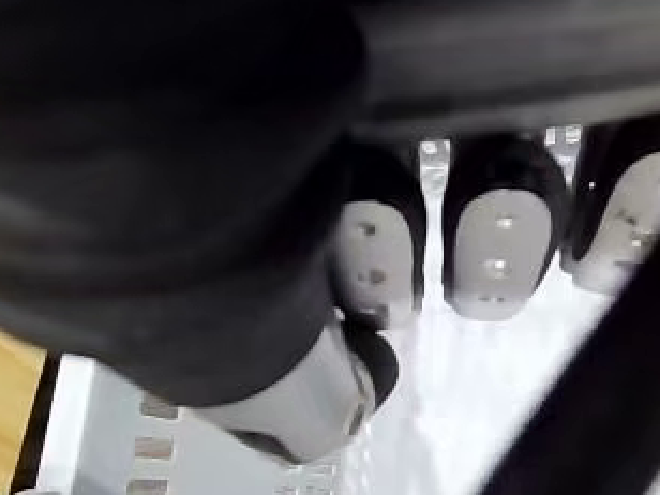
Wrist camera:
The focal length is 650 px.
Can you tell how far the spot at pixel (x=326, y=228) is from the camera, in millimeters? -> 69 millimetres
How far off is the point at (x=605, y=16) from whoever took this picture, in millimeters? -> 59 millimetres
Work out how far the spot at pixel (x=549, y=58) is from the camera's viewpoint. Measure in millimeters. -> 62 millimetres
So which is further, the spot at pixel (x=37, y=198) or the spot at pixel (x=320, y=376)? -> the spot at pixel (x=320, y=376)
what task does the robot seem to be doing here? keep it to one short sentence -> It seems to be reaching into or grasping something at a white slotted container, but the exact task isn't clear.
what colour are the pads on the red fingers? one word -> Grey, though the fingers are black, not red.
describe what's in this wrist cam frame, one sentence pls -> A close-up of a black robotic hand with light grey fingertip pads over a white surface or container with rectangular slots, with a bit of yellowish wood-like surface at the left edge.
